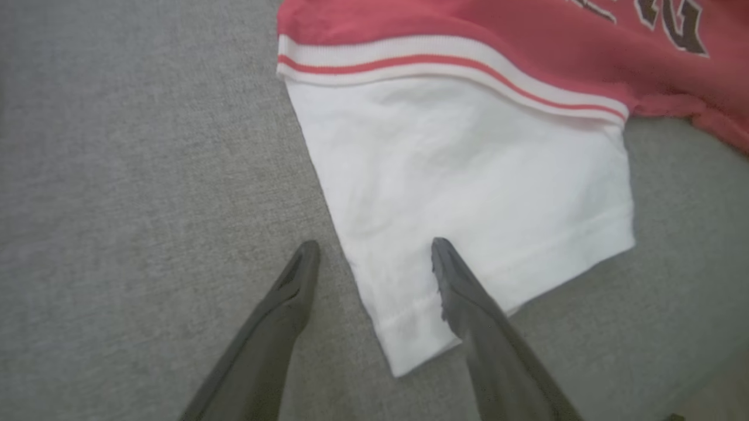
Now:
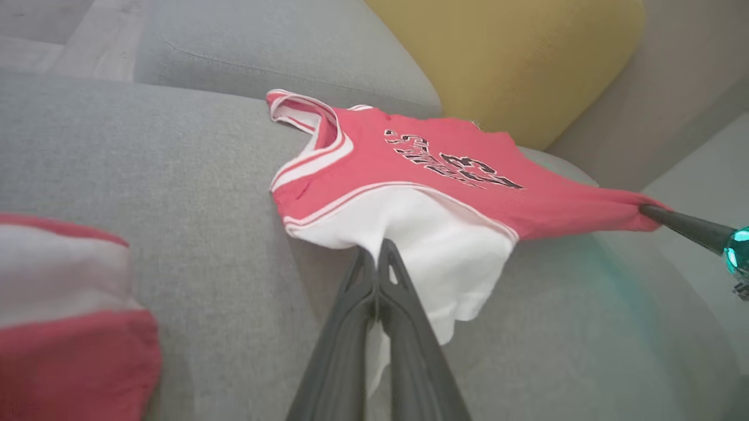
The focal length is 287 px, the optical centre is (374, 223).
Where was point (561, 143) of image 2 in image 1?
out of view
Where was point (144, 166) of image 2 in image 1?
out of view
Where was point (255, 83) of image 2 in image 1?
out of view
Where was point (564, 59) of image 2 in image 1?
out of view
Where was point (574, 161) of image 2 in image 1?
out of view
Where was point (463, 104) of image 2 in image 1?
out of view
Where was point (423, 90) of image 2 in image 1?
out of view
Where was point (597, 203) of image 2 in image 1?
out of view
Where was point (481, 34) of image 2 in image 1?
out of view
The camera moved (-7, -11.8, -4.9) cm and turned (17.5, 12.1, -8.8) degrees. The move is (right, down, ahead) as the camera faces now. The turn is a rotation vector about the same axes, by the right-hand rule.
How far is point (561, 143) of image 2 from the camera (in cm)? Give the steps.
Match in image 1: out of view, so can't triangulate
Estimated depth ~ 76.8 cm
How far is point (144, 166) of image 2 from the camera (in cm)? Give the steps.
Match in image 1: out of view, so can't triangulate
Estimated depth ~ 19.4 cm
